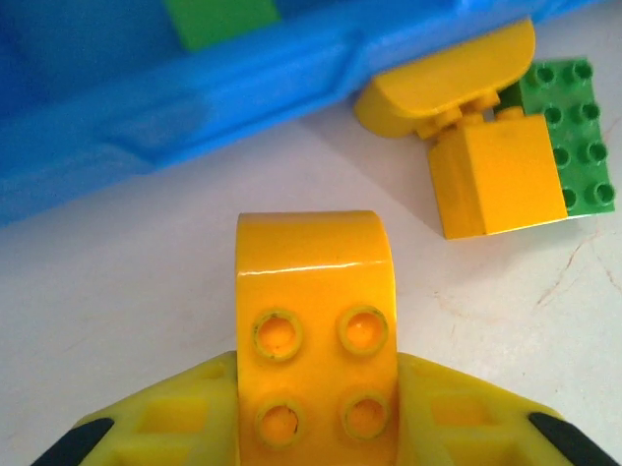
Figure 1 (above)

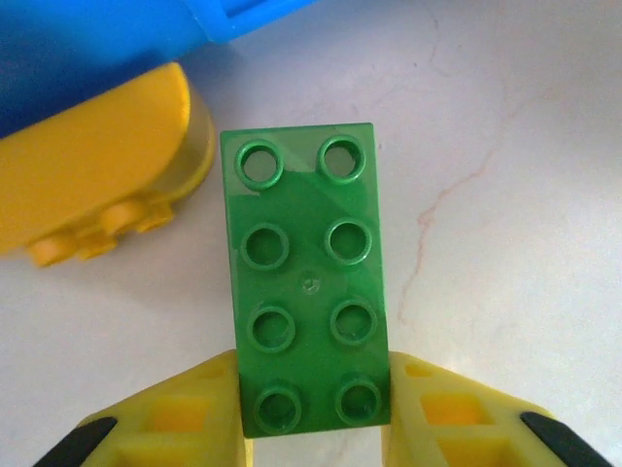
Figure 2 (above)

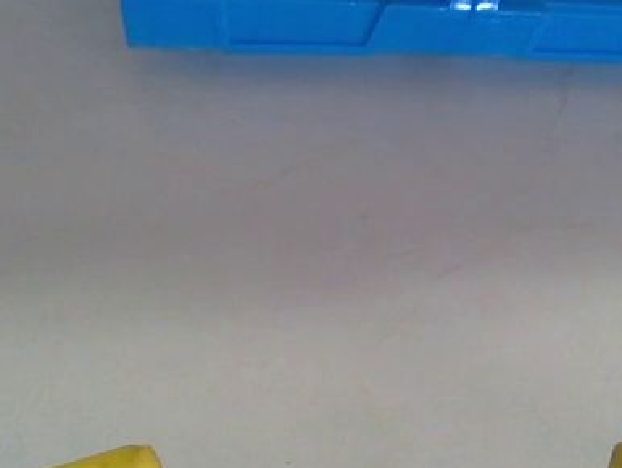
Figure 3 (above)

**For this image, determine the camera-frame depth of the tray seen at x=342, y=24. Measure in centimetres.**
28.3

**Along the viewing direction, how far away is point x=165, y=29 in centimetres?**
27.4

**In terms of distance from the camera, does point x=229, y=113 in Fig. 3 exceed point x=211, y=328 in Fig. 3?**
yes

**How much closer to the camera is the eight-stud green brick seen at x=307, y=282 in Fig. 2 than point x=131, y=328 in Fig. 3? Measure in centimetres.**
18.2

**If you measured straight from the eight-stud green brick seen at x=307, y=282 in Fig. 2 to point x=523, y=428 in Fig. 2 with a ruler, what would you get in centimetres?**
4.4

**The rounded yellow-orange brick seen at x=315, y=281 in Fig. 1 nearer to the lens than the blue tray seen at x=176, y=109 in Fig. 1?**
yes

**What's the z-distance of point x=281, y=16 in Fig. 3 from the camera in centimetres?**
27.6

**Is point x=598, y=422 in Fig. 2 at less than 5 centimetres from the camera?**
no

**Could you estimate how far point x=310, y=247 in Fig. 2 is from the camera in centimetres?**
7.9

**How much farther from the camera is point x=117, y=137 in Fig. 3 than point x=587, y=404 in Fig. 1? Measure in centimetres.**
13.1

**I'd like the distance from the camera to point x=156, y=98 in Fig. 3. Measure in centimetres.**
30.4

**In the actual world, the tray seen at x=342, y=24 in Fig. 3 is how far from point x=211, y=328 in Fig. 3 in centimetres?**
14.4

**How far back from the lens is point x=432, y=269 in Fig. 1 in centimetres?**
15.9

